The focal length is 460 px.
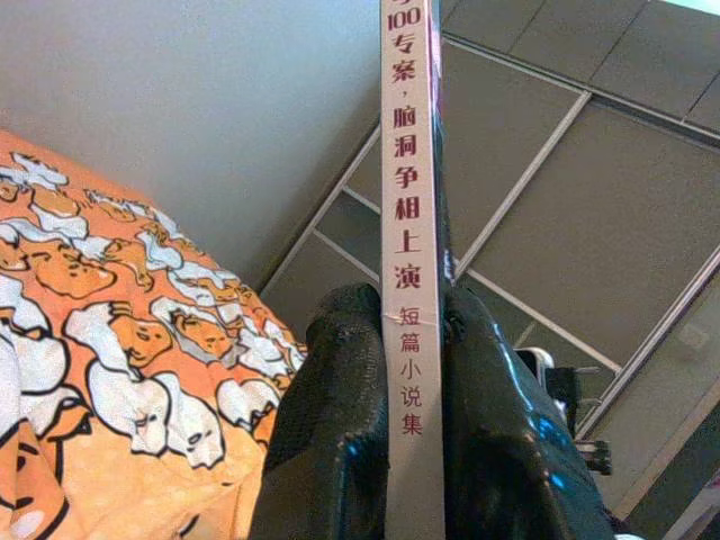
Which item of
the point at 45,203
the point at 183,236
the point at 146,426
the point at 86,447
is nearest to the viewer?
the point at 86,447

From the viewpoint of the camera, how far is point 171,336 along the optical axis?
0.676 meters

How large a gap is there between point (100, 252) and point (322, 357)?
836 millimetres

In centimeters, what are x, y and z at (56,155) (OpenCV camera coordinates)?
(-71.9, -27.1, 106.6)

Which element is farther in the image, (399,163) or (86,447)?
(86,447)

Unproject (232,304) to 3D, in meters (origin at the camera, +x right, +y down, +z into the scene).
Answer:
(-0.268, 0.068, 0.936)

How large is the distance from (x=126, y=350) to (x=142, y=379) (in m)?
0.053

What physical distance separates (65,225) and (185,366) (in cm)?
37.9

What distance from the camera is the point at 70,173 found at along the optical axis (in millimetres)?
1027

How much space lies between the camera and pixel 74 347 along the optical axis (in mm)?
512

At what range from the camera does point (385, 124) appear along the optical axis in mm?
85

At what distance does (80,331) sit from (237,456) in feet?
0.788

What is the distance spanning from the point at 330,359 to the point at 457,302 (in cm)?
2.8

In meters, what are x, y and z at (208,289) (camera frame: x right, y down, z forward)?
(-0.316, 0.038, 0.935)

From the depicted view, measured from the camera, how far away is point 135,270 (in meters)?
0.776

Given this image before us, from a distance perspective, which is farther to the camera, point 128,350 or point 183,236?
point 183,236

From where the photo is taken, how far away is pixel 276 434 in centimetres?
6.3

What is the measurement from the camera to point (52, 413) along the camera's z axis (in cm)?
41.2

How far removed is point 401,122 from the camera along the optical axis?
84 millimetres

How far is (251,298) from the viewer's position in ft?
3.477

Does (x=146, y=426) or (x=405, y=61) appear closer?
(x=405, y=61)

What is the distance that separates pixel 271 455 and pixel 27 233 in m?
0.795

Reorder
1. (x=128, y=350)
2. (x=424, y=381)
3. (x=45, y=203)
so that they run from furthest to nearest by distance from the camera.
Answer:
1. (x=45, y=203)
2. (x=128, y=350)
3. (x=424, y=381)
